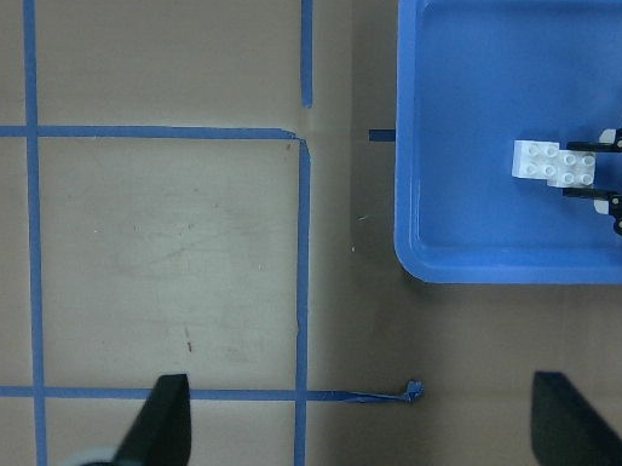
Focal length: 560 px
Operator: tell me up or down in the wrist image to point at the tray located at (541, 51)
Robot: up
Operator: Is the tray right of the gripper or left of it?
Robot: right
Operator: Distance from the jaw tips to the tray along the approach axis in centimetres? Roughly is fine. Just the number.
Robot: 35
